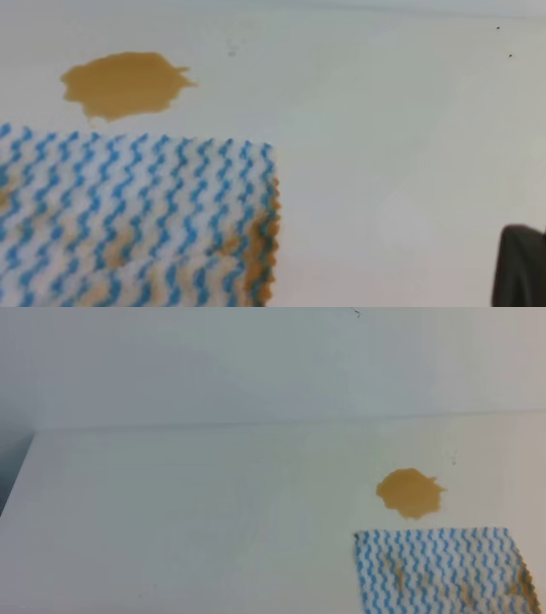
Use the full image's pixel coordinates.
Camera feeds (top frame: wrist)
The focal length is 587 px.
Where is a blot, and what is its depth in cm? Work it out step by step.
Position in the image: (124, 84)
Edge pixels: (63, 96), (185, 73)
Size in the image = √((185 - 63)² + (96 - 73)²) = 124 px
Actual size ≈ 8.8 cm
Distance from the camera = focal length × actual size / size in the image = 587 × 8.8 / 124 = 41.7 cm
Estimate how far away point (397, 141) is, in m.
0.422
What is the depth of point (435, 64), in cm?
51.9
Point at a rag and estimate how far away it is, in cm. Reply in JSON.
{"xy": [127, 233], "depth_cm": 31.8}
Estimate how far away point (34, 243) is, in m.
0.306
